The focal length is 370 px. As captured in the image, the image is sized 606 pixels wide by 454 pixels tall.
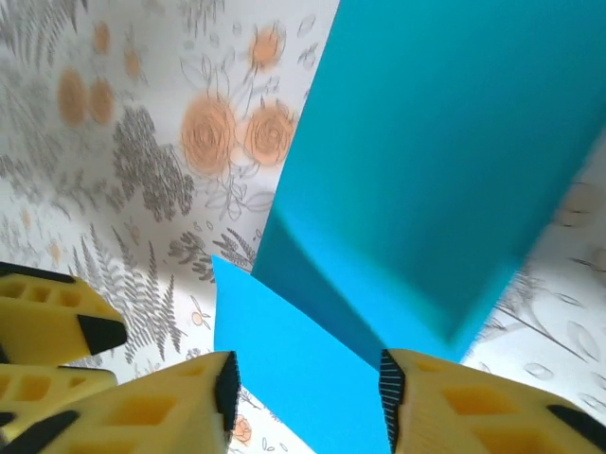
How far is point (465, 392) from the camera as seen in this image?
0.071 meters

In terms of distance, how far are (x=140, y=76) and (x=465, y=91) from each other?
184 millimetres

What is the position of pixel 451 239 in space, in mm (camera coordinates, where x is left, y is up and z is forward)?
(-51, -5, 130)

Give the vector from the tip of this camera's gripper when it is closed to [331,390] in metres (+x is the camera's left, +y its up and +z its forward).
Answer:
(-0.011, -0.039, 0.075)

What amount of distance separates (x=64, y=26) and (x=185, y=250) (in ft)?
0.623

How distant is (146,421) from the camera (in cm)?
6.9

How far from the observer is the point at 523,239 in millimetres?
118

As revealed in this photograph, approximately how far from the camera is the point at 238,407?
20.6cm

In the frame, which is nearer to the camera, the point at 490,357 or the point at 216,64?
the point at 490,357

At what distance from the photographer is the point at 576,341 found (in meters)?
0.114

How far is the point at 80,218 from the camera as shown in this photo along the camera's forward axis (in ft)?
0.919

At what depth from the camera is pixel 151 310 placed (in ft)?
0.789

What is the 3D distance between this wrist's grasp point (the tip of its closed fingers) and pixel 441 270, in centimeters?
6.5

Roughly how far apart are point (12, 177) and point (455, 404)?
415 millimetres

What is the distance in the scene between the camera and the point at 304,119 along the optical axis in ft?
0.517

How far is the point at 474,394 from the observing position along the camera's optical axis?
7.1 centimetres

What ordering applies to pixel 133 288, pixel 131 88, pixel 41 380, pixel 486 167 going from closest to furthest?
pixel 486 167
pixel 41 380
pixel 131 88
pixel 133 288

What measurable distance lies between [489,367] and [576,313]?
0.111ft

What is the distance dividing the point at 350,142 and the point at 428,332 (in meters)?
0.079

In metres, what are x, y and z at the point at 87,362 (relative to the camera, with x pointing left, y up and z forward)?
(0.181, -0.113, 0.304)

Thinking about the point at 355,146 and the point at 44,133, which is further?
the point at 44,133

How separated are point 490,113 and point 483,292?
6.0cm

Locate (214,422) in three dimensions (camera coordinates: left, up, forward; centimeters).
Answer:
(1.7, -3.7, 7.0)

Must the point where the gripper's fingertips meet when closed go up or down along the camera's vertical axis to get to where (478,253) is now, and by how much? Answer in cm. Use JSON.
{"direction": "up", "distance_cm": 2.7}

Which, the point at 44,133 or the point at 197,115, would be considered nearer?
the point at 197,115

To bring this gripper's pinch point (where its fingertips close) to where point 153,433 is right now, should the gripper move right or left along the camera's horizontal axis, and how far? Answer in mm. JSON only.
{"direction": "left", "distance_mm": 25}

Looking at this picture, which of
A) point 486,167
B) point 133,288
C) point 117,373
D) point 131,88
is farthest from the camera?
point 117,373
